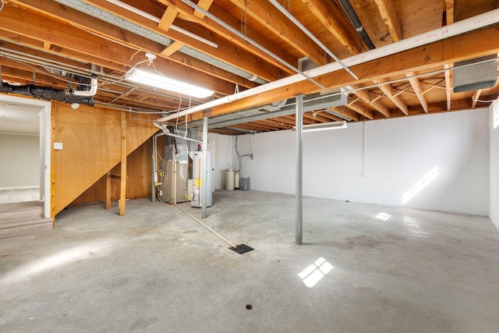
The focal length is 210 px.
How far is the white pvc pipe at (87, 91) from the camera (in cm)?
300.0
